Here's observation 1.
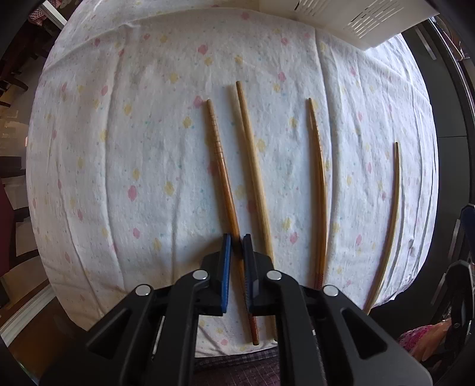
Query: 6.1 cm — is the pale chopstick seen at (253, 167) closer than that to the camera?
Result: No
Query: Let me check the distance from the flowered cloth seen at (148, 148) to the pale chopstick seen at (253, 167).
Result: 7.4 cm
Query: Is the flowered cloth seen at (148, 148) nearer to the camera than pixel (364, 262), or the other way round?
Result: The flowered cloth seen at (148, 148)
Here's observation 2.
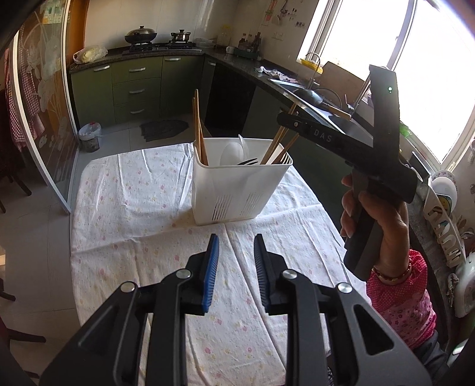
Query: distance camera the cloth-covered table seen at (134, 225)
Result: 30.5 cm
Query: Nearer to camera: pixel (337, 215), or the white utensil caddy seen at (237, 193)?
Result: The white utensil caddy seen at (237, 193)
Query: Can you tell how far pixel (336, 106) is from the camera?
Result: 92.0 cm
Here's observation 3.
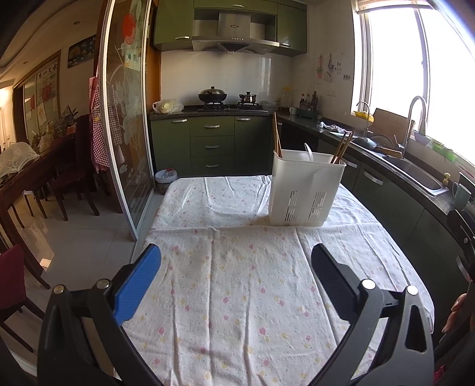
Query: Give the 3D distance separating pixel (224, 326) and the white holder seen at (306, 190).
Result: 27.9 cm
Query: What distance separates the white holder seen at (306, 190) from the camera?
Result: 33.8 cm
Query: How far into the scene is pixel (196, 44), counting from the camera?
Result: 142.7 cm
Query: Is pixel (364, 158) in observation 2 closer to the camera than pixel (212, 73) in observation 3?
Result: Yes
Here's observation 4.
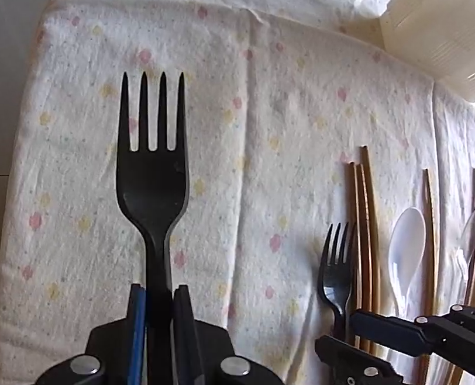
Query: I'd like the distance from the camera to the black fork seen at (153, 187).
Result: 12.0 cm
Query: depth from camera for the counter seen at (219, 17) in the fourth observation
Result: 23.7 cm
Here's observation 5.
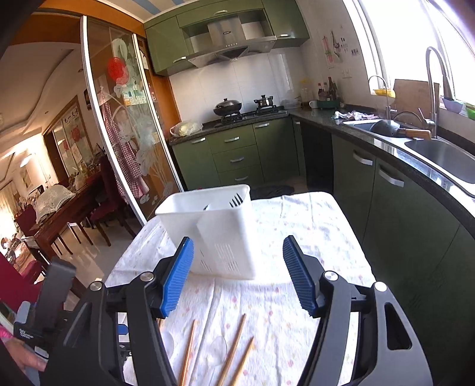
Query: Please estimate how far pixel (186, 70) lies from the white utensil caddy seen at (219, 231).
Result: 239.8 cm
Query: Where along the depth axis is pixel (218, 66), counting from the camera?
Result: 184.7 cm
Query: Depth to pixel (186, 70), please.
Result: 187.3 cm
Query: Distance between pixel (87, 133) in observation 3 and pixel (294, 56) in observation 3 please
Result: 254.6 cm
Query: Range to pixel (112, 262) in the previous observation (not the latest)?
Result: 18.8 cm
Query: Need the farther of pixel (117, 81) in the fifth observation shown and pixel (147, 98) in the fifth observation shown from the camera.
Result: Pixel (147, 98) in the fifth observation shown
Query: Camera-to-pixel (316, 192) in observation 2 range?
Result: 77.1 cm
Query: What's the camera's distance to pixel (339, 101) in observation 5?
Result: 139.4 cm
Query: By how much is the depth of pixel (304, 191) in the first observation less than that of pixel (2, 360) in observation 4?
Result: 2.5 cm
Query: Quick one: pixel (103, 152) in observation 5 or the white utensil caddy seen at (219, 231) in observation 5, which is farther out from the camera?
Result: Pixel (103, 152) in observation 5
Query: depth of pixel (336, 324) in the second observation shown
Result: 5.1 cm
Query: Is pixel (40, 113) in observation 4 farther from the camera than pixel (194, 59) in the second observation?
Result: No
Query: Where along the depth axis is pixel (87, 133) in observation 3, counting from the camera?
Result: 107.7 cm
